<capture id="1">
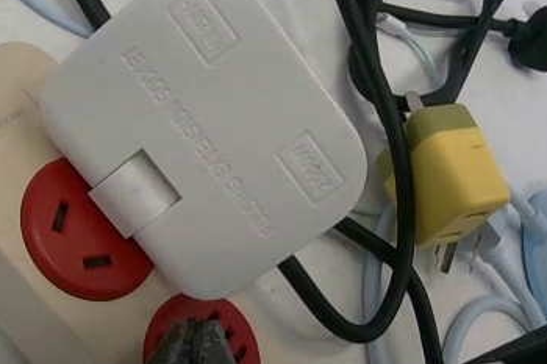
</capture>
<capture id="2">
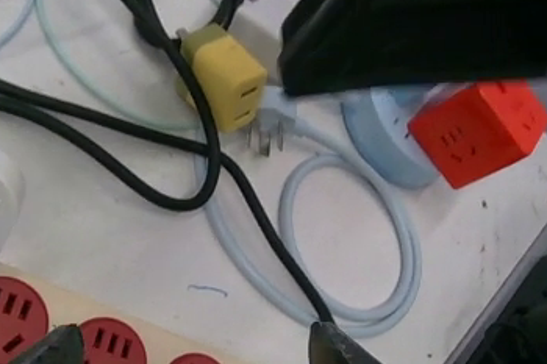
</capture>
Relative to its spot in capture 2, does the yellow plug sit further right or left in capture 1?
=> right
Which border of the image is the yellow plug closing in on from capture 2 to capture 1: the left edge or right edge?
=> right edge
